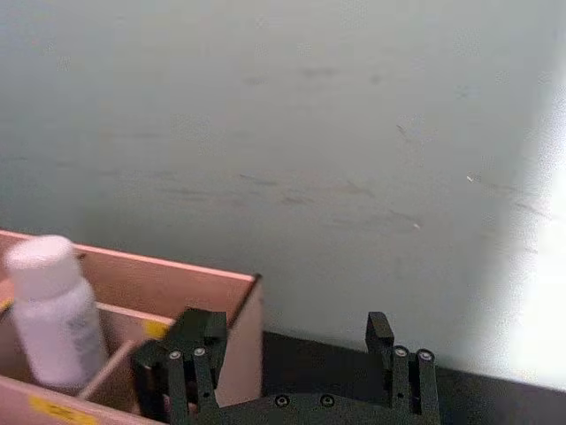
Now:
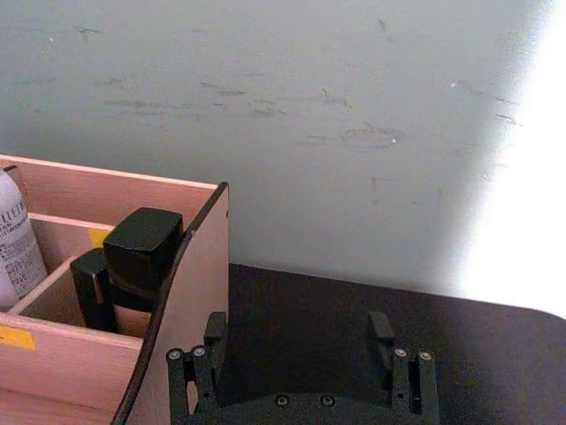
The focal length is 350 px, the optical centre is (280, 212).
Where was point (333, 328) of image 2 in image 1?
hidden
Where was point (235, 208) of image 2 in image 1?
[269, 281]
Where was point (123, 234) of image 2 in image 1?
[173, 337]
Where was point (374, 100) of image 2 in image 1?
[395, 191]
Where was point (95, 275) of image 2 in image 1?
[150, 368]
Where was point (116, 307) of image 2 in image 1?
[165, 396]
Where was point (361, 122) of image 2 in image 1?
[384, 209]
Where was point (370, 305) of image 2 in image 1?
hidden
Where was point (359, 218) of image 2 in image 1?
[386, 293]
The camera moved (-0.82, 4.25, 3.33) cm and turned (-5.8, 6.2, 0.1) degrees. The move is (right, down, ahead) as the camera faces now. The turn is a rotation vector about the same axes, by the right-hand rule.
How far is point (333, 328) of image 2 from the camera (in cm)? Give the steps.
Match in image 1: hidden, so can't triangulate
Estimated depth ≈ 31.6 cm
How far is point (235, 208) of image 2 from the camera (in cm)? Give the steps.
Match in image 1: (269, 281)
Lens distortion: small
With the camera's turn undone = (269, 281) rotated by (5.8, -6.2, -0.1) degrees = (231, 245)
Disparity in y = 245 - 208 = 37 px
Pixels from centre = 245 - 212 = 33 px
Depth = (focal length * move down - pixels from centre * move ahead) / disparity = (350 * 4.25 - 33 * 3.33) / 37 = (1487.5 - 109.89) / 37 = 1377.61 / 37 = 37.2 cm
